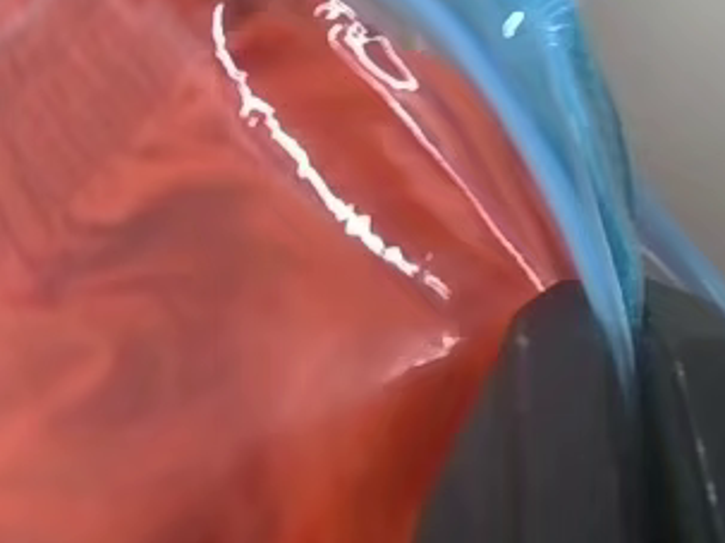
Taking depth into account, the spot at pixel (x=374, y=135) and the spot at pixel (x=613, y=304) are 0.043 m apart.
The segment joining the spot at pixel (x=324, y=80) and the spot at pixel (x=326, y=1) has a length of 0.010 m.
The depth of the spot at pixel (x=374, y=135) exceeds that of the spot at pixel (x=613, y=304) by 0.033 m.
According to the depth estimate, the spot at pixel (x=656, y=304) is 0.079 m from the camera.
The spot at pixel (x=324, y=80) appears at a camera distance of 0.118 m.
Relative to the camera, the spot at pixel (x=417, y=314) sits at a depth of 0.107 m.
